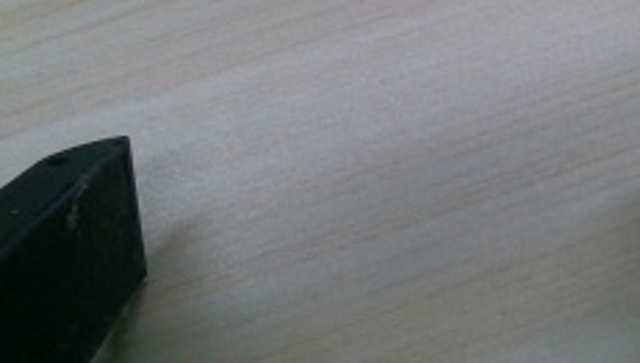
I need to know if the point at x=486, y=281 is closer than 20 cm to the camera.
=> yes
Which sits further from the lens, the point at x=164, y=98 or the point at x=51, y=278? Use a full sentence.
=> Ranking the point at x=51, y=278 and the point at x=164, y=98 by depth, the farther comes out as the point at x=164, y=98.
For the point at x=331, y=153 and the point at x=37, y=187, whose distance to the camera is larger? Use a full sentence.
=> Comparing the point at x=331, y=153 with the point at x=37, y=187, the object at greater depth is the point at x=331, y=153.
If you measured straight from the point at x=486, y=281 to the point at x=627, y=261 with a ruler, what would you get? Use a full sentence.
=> The point at x=627, y=261 lies at a distance from the point at x=486, y=281 of about 2.3 cm.
